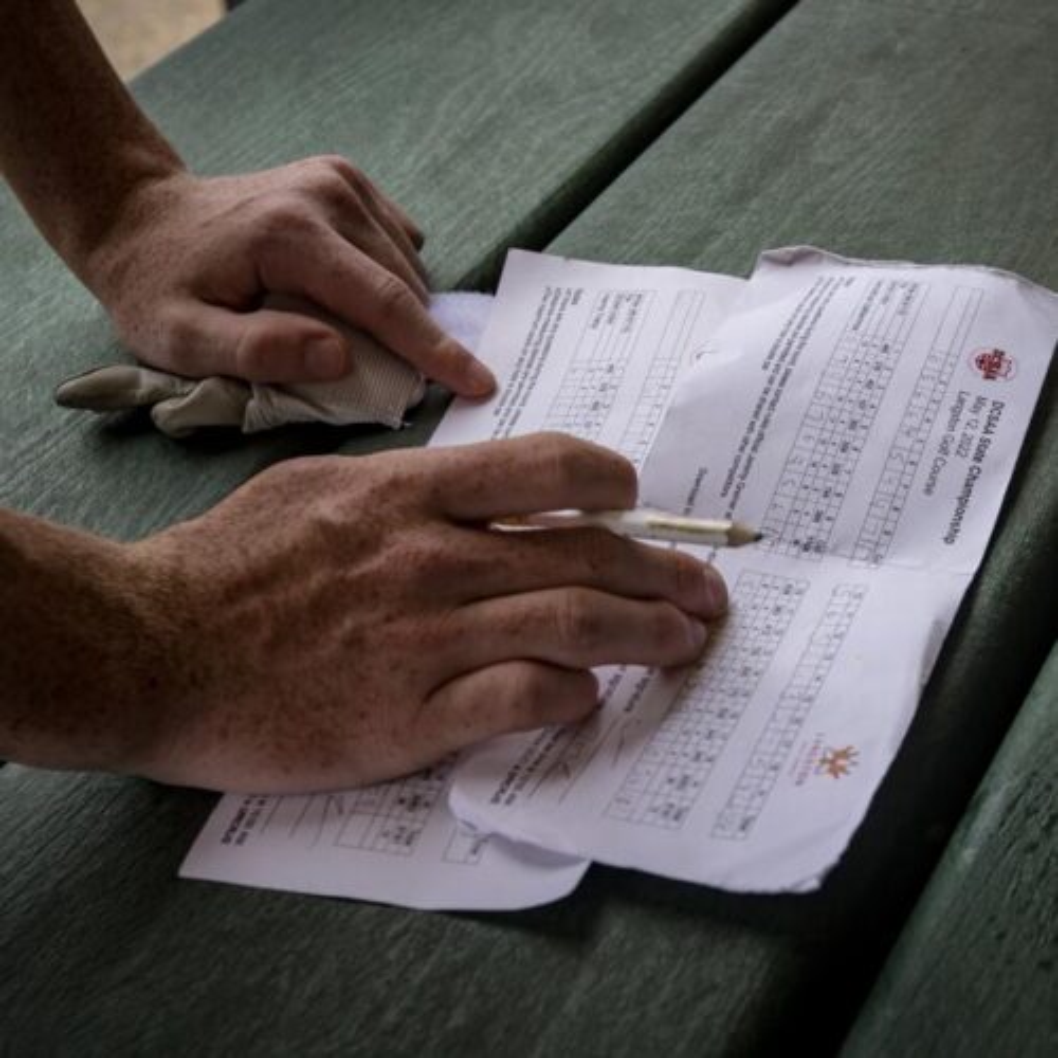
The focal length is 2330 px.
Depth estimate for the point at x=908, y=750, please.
About 67.6 centimetres
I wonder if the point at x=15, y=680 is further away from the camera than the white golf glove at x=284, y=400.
No
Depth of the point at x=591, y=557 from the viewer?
About 71.7 centimetres
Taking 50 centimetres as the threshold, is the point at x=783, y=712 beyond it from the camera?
Yes
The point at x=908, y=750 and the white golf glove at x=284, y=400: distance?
About 27.8 centimetres
